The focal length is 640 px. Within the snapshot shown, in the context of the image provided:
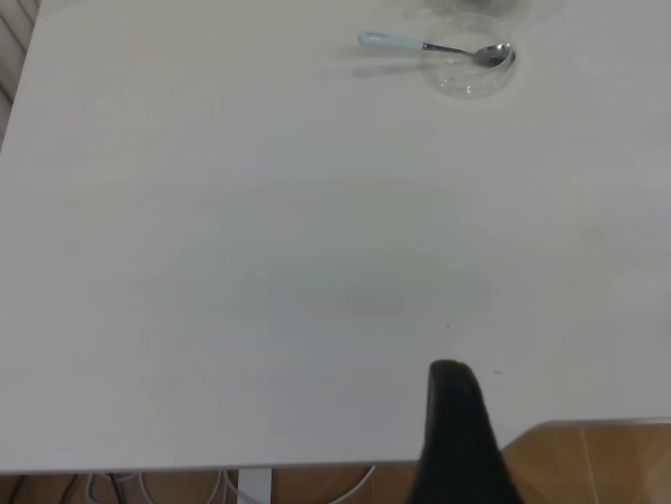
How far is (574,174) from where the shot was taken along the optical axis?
0.539 meters

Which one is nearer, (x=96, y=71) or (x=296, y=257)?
(x=296, y=257)

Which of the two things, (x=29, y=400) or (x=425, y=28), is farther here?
(x=425, y=28)

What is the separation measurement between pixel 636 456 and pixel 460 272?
39.69 inches

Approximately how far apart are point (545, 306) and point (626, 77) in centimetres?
23.7

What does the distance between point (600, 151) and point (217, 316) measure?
0.346 metres

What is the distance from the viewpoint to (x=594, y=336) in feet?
1.575

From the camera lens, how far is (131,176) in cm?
55.5

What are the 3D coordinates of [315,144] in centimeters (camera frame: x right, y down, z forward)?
(-2.4, -10.1, 56.4)

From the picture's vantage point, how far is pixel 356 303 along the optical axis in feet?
1.635

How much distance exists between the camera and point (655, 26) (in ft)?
1.969

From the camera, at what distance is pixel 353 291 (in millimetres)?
503

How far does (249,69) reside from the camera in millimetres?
602

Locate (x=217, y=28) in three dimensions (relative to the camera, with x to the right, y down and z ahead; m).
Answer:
(-0.121, -0.223, 0.625)

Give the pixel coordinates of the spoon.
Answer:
[398, 43]

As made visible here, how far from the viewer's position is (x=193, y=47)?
61.5cm

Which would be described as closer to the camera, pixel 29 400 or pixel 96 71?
pixel 29 400

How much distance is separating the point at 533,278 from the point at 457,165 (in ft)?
0.385
